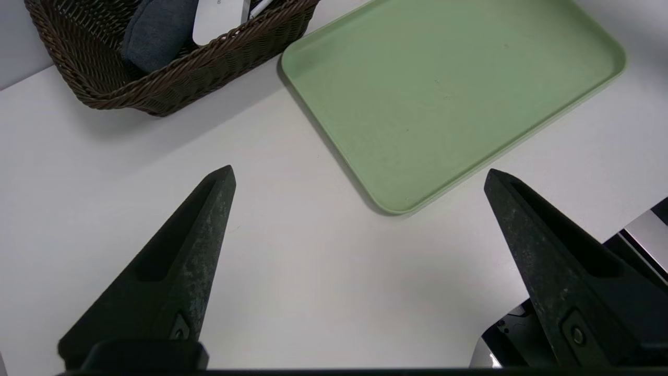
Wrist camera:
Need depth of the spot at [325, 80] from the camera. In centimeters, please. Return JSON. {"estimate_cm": 43.6}
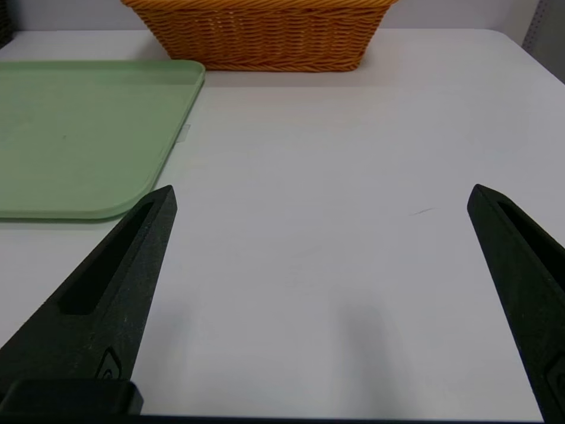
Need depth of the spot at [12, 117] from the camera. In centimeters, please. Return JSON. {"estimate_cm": 38.0}
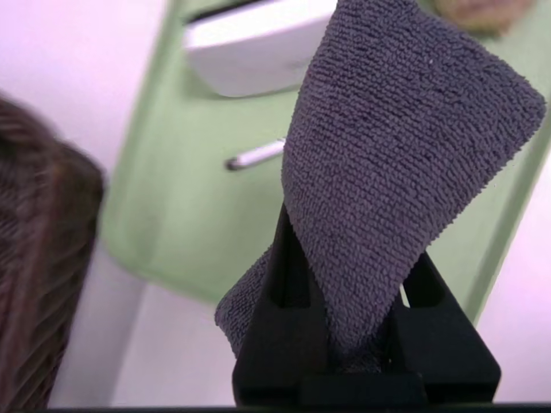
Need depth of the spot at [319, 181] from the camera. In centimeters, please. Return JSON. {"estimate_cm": 8.9}
